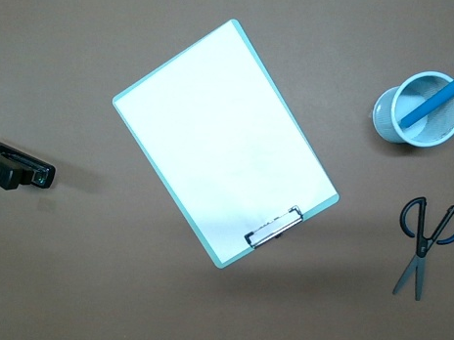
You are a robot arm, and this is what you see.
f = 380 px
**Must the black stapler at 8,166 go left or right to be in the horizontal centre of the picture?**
Right

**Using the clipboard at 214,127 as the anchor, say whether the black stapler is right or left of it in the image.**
Left

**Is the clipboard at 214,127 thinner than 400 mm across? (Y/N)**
Y

